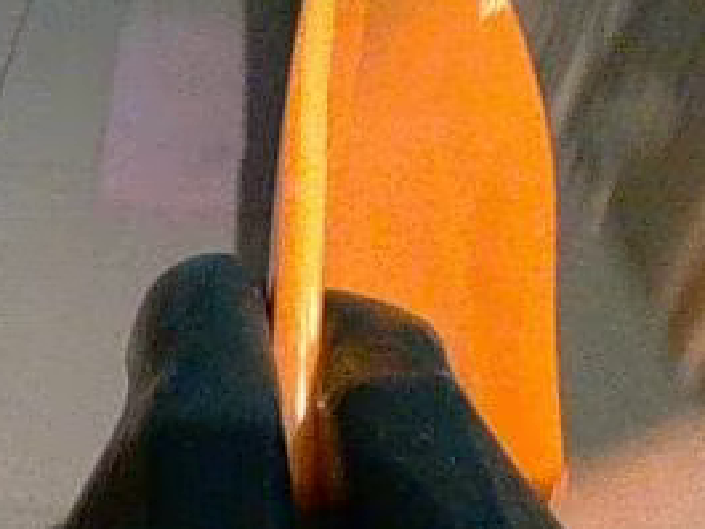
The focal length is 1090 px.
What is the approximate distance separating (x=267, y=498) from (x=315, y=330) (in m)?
0.02

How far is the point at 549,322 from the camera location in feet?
0.79

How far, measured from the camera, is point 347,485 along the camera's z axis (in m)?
0.07

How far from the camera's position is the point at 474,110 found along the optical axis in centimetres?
21.5

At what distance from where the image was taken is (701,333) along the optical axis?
1.059 ft

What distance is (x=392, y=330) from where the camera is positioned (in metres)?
0.08

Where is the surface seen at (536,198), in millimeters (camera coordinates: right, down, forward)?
(39, -14, 239)

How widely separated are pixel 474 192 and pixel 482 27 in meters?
0.03

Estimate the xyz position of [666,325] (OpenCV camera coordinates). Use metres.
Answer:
(0.093, 0.018, 0.343)

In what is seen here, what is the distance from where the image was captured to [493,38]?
0.712 ft

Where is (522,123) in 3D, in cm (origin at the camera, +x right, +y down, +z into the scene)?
(3.5, -3.0, 23.4)

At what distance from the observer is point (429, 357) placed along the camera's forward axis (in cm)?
8.2

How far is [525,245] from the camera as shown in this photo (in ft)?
0.78

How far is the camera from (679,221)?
0.35m
